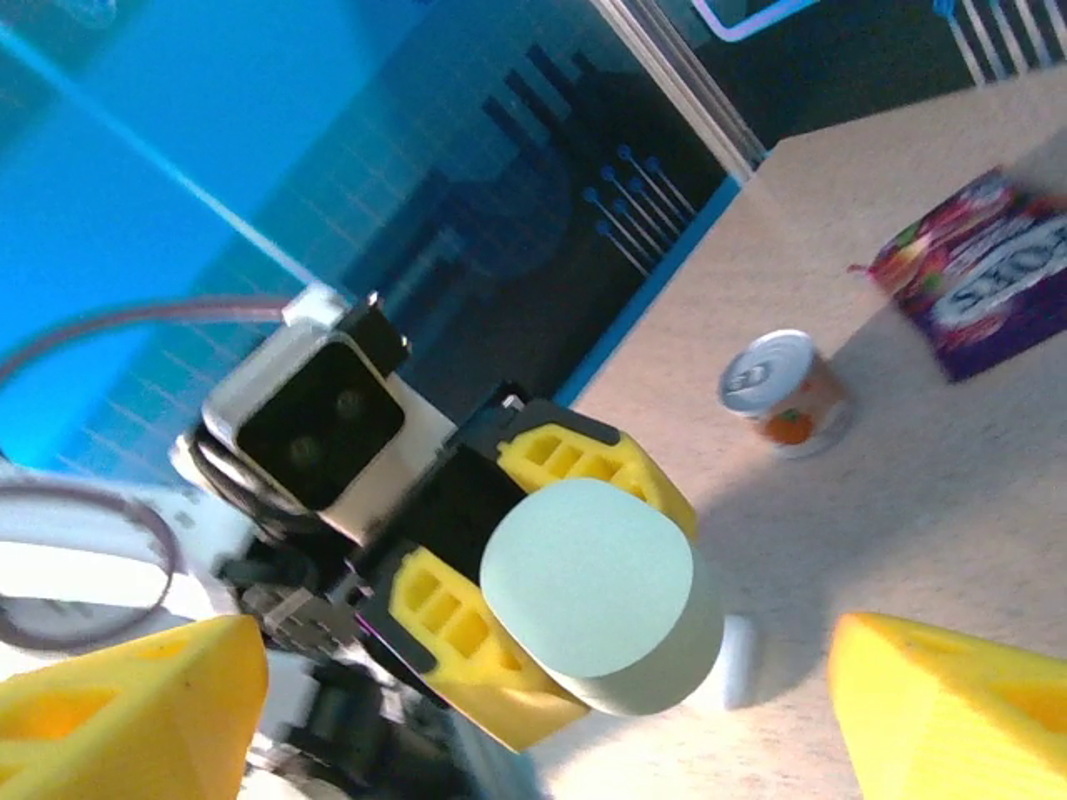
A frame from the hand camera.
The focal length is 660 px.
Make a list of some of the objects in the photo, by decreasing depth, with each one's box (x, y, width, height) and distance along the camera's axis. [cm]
- small tin can: [720, 330, 132, 128]; 44.6 cm
- purple snack bag: [862, 170, 205, 212]; 41.2 cm
- white plastic cylinder: [480, 478, 244, 239]; 13.2 cm

